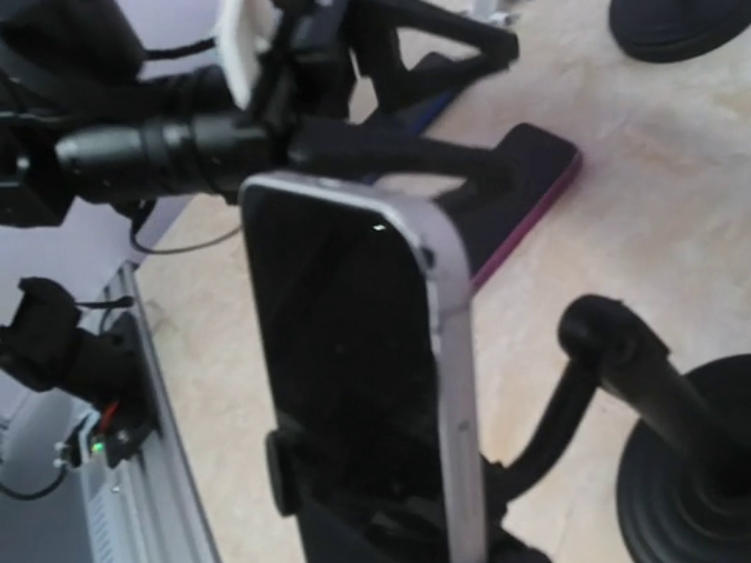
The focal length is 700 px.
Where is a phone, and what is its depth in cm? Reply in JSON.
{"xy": [361, 268], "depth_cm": 11.2}
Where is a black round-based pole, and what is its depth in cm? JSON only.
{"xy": [655, 31], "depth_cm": 41.1}
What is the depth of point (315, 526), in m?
0.168
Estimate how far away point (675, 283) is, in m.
0.339
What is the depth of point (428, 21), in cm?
30.4
